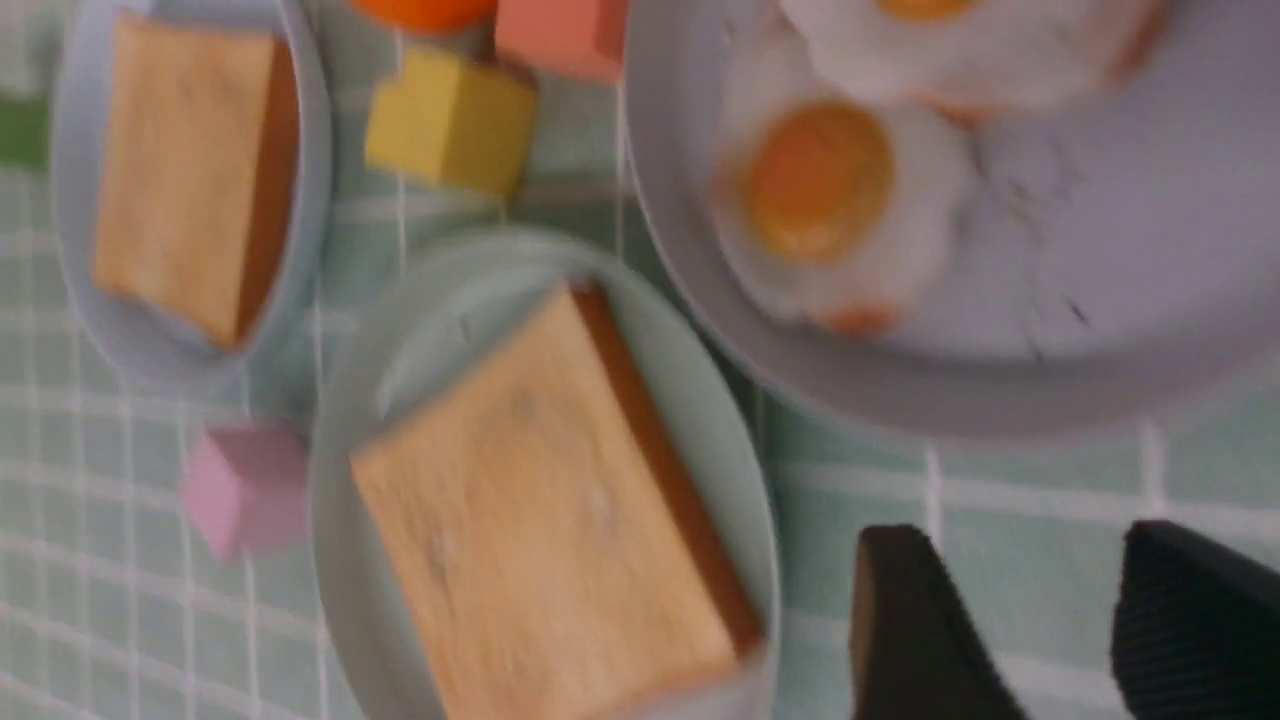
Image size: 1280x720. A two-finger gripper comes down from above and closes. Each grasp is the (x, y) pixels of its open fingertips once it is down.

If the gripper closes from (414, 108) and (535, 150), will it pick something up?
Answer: Yes

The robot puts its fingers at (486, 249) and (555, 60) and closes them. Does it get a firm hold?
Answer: No

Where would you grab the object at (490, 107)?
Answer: [[461, 221], [478, 39]]

